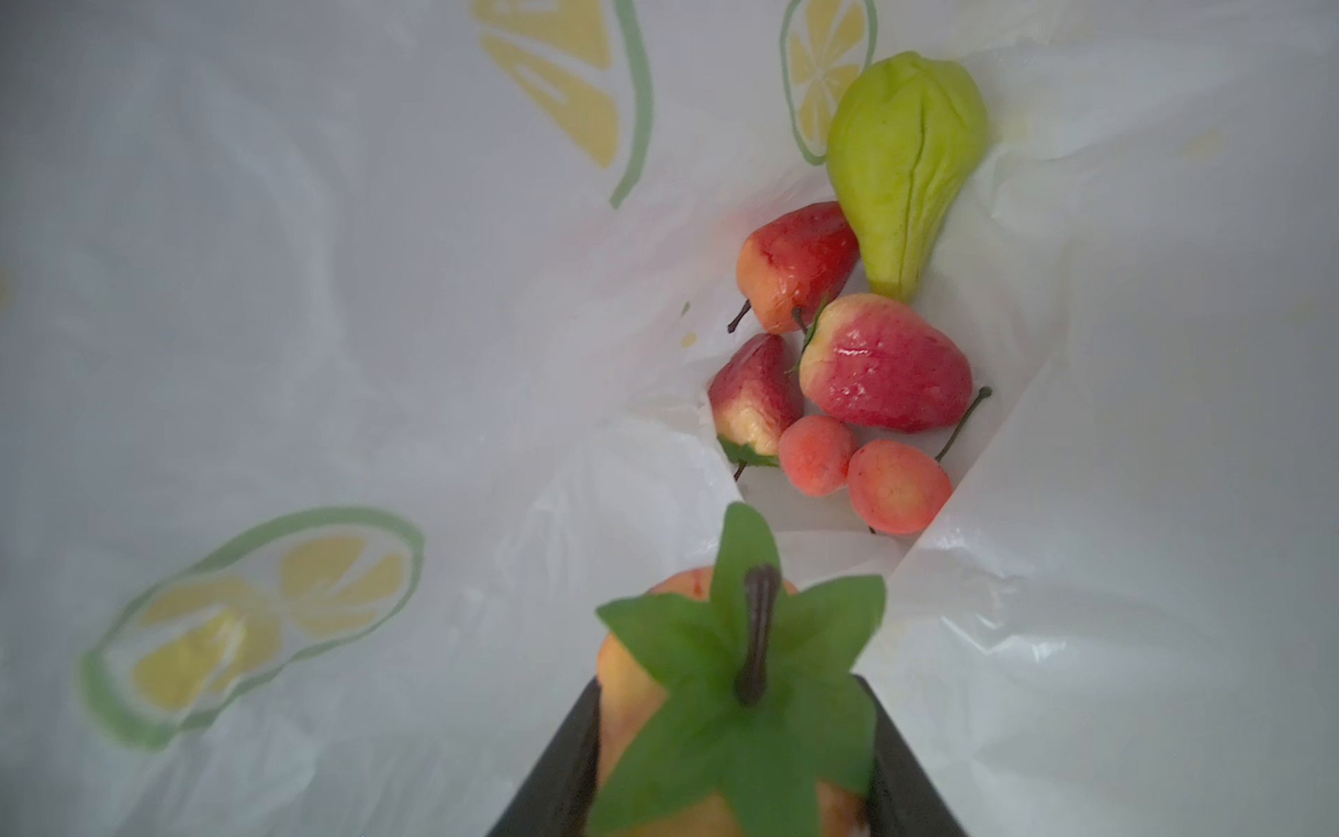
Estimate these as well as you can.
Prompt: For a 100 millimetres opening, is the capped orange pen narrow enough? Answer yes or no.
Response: I can't find the capped orange pen in this picture.

Prompt: Where in the image can you see a green-capped strawberry?
Response: 740,653

Prompt: Is there a lumpy green fruit in view? Answer yes or no.
Response: Yes

